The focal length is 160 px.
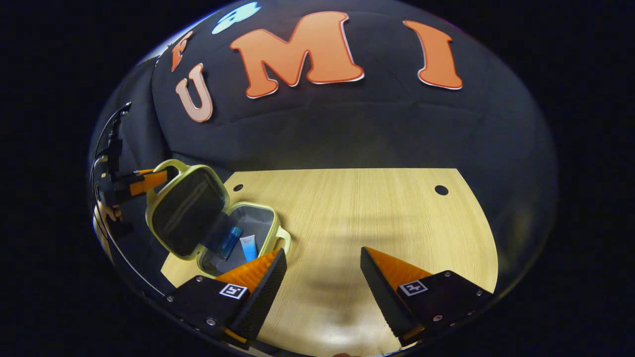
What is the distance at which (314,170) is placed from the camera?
0.682 metres

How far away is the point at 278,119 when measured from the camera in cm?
49.5

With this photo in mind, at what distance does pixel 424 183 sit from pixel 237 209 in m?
0.689

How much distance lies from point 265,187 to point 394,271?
2.083ft

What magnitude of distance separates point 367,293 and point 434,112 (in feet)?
1.942

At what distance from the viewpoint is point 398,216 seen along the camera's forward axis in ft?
1.355

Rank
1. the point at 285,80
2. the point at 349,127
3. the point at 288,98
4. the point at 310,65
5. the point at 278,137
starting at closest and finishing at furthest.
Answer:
the point at 310,65, the point at 285,80, the point at 288,98, the point at 349,127, the point at 278,137

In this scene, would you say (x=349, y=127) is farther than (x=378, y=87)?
Yes

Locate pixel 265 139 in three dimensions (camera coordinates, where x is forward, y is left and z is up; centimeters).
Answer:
(57.7, 20.4, 19.2)

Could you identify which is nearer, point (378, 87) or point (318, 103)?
point (378, 87)

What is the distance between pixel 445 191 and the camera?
0.427 meters

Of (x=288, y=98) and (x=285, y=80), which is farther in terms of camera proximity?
(x=288, y=98)

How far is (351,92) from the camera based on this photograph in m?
0.381

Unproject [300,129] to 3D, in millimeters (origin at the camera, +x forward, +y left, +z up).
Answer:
(519, 61, 208)

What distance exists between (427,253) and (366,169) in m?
0.425

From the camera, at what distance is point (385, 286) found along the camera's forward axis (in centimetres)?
7.7

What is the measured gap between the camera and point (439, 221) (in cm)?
35.2

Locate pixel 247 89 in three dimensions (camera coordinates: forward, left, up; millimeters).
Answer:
(401, 232, 352)

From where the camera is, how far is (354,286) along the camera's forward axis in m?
0.280

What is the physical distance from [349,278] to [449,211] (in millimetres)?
375

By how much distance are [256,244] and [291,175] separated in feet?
1.208

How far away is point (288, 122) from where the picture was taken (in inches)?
19.69

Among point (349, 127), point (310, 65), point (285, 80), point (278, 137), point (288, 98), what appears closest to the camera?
point (310, 65)
